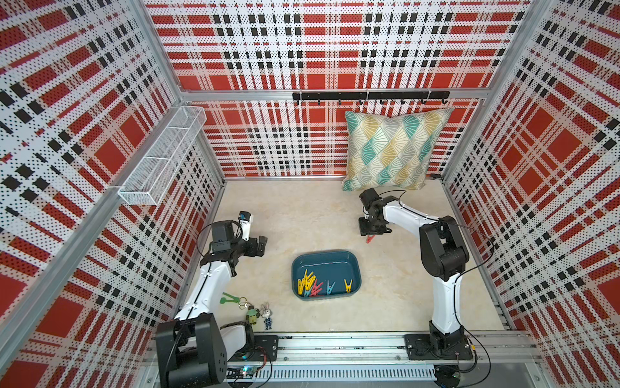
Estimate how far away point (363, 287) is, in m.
0.880
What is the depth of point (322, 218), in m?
1.086
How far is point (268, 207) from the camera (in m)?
1.121
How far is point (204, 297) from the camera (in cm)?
47.6
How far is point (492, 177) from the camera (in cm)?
94.0
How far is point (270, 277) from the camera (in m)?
0.915
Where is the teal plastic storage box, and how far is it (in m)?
(344, 264), 0.933 m
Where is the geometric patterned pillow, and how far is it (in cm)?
(394, 151), 95.6 cm
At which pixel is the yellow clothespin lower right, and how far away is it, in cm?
(348, 287), 86.6 cm
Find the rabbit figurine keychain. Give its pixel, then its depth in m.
(266, 313), 0.797 m
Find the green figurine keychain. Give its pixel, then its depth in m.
(253, 313), 0.807 m
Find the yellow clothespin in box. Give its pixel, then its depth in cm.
(306, 282), 86.7 cm
